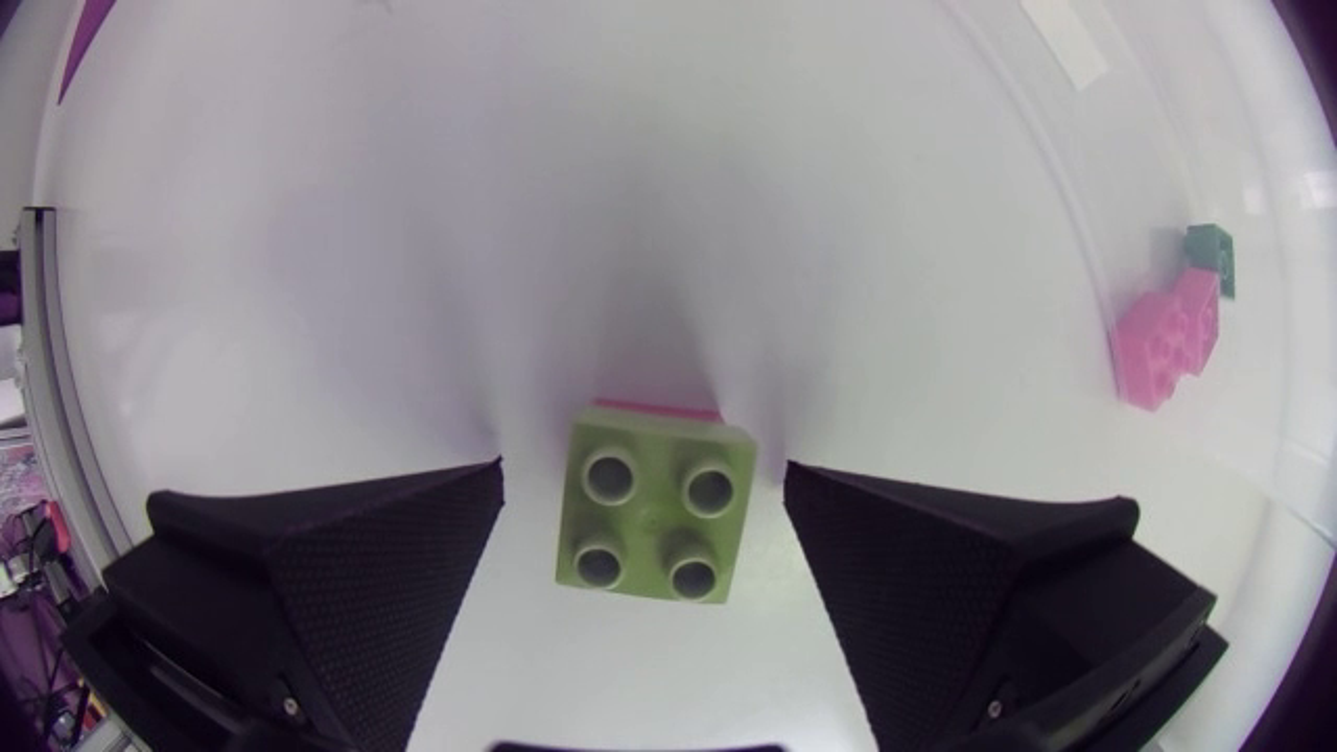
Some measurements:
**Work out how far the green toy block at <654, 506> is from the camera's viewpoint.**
~3.1 inches.

